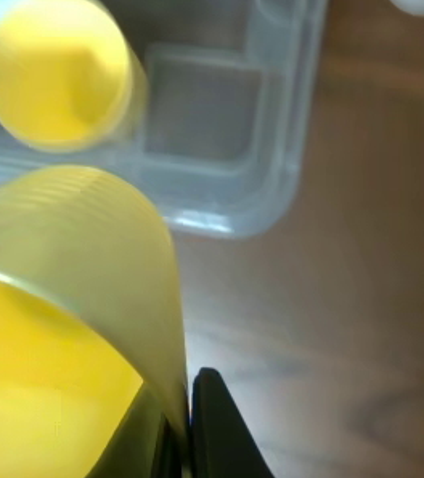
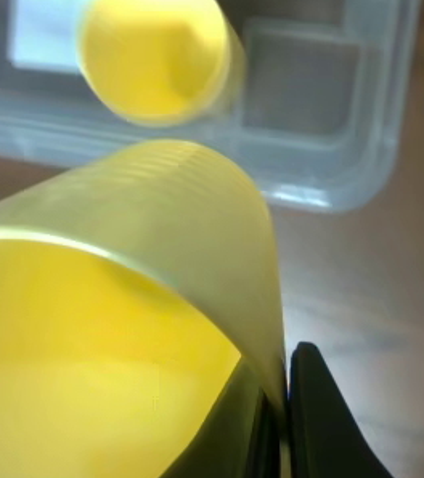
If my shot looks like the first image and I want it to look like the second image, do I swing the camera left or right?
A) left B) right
A) left
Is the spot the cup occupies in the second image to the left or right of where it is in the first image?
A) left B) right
B) right
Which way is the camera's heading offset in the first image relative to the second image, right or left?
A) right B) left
A) right
